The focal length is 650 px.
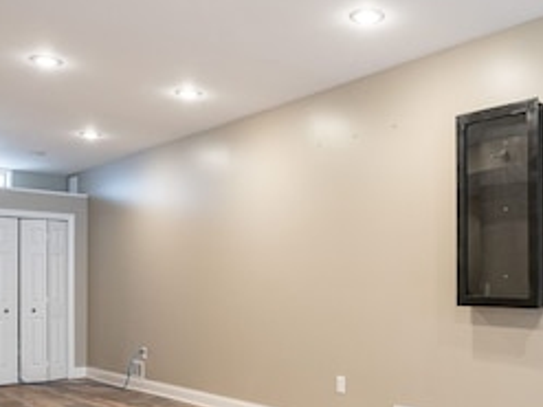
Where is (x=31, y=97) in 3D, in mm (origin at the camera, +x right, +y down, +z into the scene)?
(-1882, -808, 5641)

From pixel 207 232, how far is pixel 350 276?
202cm

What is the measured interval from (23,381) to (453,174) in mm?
6243

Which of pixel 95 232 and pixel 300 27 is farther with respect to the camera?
pixel 95 232

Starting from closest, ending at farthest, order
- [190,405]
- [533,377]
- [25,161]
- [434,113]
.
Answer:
[533,377] → [434,113] → [190,405] → [25,161]

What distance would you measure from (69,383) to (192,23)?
5.48 metres

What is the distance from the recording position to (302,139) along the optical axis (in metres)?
5.40

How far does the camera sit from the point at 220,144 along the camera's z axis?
20.9 feet

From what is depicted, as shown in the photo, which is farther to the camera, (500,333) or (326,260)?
(326,260)

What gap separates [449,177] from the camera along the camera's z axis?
4.15m

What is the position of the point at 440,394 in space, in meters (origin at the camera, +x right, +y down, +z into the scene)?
(1.11, 1.25, 4.04)

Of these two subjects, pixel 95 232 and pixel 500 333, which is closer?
pixel 500 333

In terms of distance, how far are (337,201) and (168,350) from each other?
2.93m

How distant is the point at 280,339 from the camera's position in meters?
5.41

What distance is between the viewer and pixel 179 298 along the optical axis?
6780mm

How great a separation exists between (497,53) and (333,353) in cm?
243

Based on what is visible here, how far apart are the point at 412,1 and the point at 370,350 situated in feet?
7.73

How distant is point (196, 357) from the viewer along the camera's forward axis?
21.1 feet

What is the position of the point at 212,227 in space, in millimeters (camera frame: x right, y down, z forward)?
(-541, 255, 6365)

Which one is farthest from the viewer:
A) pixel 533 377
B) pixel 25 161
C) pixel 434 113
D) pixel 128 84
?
pixel 25 161

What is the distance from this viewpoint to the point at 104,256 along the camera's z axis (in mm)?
8254

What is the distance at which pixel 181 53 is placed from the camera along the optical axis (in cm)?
452

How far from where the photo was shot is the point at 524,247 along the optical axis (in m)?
3.54
